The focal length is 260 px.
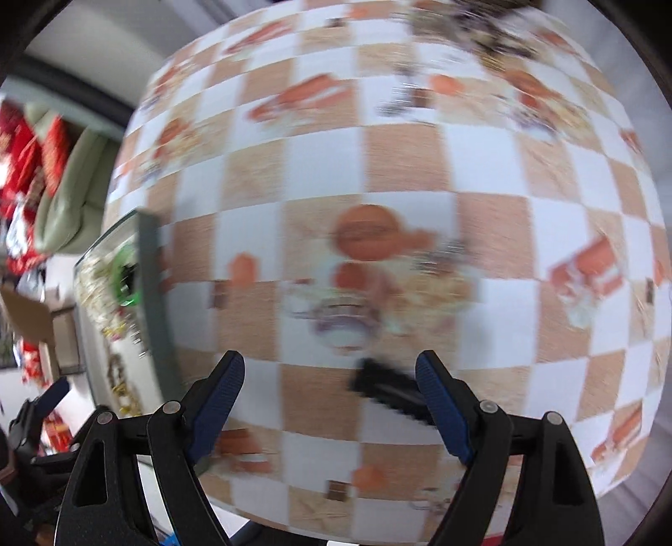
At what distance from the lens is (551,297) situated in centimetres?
14.5

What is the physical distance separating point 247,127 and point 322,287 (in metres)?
0.18

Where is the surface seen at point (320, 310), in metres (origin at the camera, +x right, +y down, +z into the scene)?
(-0.006, 0.017, 0.192)

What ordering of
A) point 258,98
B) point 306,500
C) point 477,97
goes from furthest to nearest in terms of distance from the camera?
point 258,98, point 306,500, point 477,97

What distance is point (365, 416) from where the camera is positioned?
0.18 meters

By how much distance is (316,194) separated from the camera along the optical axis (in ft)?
0.64

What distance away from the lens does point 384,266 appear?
7.11 inches

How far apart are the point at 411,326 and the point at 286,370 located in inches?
4.03

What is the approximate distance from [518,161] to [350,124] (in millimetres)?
147

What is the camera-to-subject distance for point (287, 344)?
0.650 feet

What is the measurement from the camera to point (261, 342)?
204 millimetres

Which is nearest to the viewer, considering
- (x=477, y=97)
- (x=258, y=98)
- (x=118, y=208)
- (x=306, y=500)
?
(x=477, y=97)

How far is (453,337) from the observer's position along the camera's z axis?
6.54 inches

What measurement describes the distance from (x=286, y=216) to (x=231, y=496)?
1.021 ft

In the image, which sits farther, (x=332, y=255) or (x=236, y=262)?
(x=236, y=262)

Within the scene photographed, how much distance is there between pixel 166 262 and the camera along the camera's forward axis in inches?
9.41

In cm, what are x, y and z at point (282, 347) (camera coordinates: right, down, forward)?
(-3.8, 4.8, 19.9)

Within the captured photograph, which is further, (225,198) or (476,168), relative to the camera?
(225,198)

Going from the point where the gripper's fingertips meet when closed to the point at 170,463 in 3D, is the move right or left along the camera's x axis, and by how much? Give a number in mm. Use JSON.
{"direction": "left", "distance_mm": 42}

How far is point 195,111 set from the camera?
24.3 centimetres

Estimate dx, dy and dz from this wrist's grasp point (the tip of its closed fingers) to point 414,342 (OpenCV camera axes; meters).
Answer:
(0.059, 0.002, 0.044)

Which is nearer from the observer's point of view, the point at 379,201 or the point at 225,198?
the point at 379,201

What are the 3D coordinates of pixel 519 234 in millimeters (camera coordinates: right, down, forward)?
(144, -39, 154)

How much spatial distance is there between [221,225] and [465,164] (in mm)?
215

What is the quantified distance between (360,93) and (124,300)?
1.120ft

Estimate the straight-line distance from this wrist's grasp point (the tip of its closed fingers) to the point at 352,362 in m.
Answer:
0.06

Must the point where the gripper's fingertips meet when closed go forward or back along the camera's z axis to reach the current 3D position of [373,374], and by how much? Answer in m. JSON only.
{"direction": "forward", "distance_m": 0.044}
